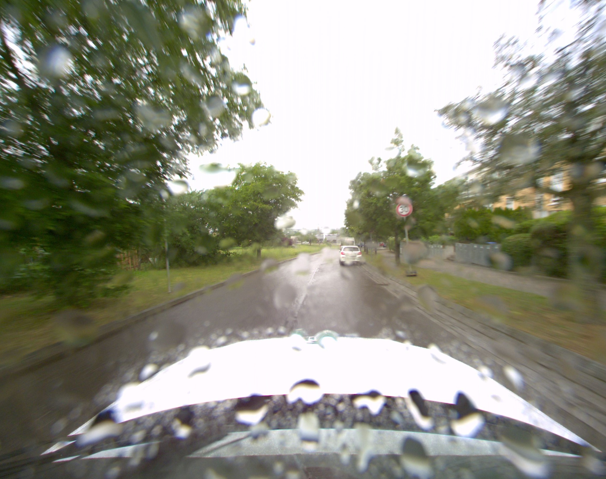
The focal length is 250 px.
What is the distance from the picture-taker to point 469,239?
18.8m

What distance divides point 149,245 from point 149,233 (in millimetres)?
1179

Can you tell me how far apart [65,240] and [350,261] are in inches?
637

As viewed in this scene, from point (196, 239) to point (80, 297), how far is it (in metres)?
10.1

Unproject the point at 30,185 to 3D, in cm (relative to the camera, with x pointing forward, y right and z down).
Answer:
(390, -408, -79)

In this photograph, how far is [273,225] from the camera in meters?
20.8

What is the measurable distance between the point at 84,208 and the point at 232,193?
13035 millimetres

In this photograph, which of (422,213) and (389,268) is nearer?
(422,213)

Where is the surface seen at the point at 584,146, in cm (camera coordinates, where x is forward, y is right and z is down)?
(366, 431, -139)

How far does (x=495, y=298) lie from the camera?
5.16 meters

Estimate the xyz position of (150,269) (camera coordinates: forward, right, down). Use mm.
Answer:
(13959, -8350, 1629)

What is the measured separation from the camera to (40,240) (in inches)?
164

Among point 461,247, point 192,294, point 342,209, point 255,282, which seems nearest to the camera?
point 192,294

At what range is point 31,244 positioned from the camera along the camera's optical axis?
4.21 metres

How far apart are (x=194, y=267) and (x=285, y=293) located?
406 inches

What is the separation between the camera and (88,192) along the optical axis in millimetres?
4939

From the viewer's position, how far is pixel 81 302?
600 cm

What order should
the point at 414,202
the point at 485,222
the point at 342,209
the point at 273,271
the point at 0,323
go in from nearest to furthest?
the point at 0,323 < the point at 414,202 < the point at 273,271 < the point at 485,222 < the point at 342,209

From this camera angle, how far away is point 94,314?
5423 mm

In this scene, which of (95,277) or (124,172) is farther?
(95,277)

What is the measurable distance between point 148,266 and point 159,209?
7.99m

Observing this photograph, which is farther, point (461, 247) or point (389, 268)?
point (461, 247)

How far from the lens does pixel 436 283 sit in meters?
7.33
